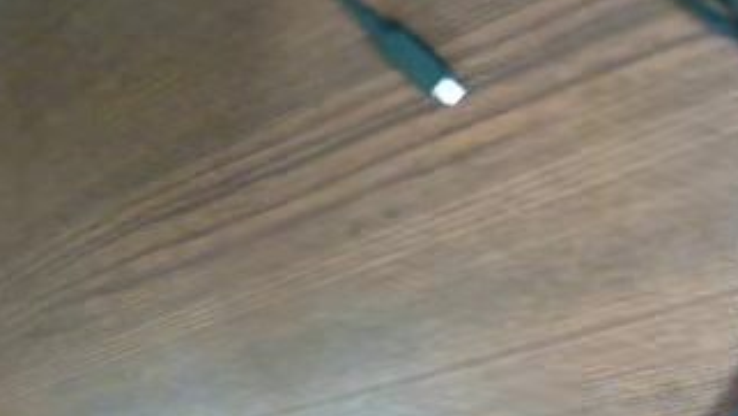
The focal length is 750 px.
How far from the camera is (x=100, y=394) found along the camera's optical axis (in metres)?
0.334

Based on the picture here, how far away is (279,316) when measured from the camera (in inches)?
11.38

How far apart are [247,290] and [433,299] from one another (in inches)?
2.94

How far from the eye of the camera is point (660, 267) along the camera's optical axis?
0.777 ft

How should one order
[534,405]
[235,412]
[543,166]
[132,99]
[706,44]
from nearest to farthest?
1. [706,44]
2. [543,166]
3. [534,405]
4. [132,99]
5. [235,412]

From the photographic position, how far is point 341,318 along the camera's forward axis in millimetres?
280

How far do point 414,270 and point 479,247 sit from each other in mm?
24

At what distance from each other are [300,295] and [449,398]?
0.215 feet

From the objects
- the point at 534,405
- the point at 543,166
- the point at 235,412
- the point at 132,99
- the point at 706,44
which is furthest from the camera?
the point at 235,412

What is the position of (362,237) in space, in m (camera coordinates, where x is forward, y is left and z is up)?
(0.269, 0.003, -0.011)

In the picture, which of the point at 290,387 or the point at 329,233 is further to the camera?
the point at 290,387

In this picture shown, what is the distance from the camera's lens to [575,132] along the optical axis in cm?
23.5

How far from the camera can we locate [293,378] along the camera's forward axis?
0.965ft

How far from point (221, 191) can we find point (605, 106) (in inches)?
5.50

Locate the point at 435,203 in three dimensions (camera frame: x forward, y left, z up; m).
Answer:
(0.256, -0.022, 0.002)

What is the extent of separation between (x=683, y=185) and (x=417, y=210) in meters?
0.081

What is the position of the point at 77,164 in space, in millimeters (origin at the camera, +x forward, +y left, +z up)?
(306, 125, 19)

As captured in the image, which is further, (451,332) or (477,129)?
(451,332)

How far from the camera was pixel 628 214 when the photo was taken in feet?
0.774

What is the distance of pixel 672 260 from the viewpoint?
0.235m

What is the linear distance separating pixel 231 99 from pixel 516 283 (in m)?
0.120

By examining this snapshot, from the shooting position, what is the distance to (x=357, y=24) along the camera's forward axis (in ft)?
0.819

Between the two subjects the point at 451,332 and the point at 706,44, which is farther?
the point at 451,332
